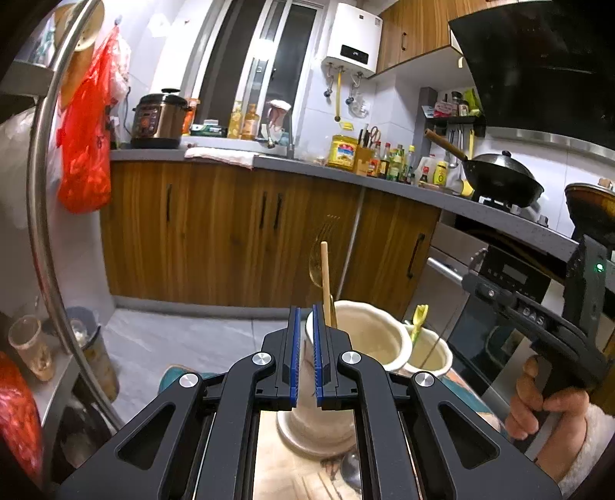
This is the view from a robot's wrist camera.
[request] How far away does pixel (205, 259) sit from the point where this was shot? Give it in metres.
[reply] Close to 0.961 metres.
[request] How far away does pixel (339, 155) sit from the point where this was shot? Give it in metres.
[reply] Close to 1.311 metres.
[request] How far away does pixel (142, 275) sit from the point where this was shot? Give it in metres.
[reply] Close to 0.899 metres.
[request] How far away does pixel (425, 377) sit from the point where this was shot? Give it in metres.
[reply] Close to 0.065 metres.
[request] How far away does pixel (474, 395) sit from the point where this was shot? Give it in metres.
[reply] Close to 0.261 metres.
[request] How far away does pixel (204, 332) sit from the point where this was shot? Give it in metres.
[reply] Close to 0.992 metres.
